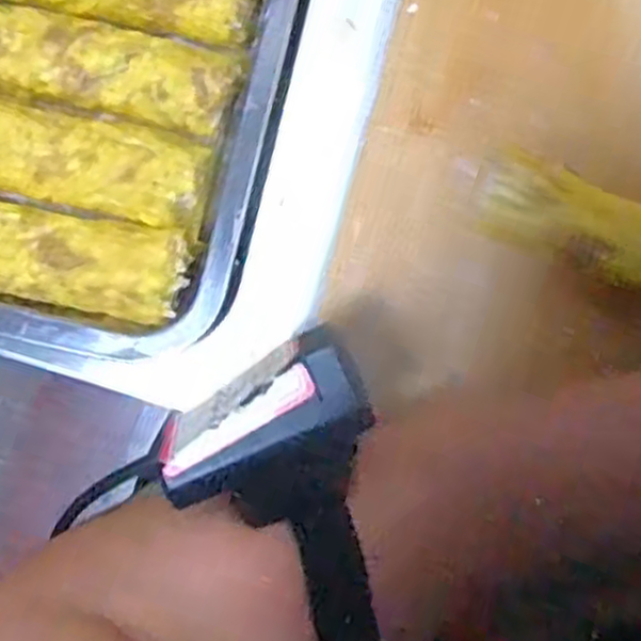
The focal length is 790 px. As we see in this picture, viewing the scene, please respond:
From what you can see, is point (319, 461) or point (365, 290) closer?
point (319, 461)

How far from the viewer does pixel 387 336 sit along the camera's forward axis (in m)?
0.341

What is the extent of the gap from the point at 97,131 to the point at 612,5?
0.787 ft

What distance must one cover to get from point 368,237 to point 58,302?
13.8 cm

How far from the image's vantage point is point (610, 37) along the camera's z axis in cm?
34.0

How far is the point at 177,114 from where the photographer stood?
34.3 centimetres

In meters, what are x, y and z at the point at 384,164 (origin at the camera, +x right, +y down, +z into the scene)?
(0.028, -0.071, 0.345)

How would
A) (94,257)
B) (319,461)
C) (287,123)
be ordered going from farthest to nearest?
(287,123), (94,257), (319,461)

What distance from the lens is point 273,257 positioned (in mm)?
377

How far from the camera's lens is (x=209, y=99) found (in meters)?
0.342

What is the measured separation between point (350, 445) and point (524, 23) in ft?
0.677

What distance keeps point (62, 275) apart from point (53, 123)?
0.067 metres

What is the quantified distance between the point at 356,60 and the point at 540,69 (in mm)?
92

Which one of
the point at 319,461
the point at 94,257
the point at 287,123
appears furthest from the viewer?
the point at 287,123

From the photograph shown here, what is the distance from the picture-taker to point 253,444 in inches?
10.01

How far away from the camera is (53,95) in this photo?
1.131 feet

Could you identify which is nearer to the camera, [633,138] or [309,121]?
[633,138]

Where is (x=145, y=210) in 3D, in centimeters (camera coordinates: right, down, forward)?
(-7.7, -5.0, 34.3)

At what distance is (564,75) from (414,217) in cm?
9.5

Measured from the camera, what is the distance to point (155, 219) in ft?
1.131

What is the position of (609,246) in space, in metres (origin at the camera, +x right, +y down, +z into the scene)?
(0.116, -0.031, 0.315)

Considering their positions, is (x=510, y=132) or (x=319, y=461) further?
(x=510, y=132)

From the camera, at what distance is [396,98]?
0.347 meters
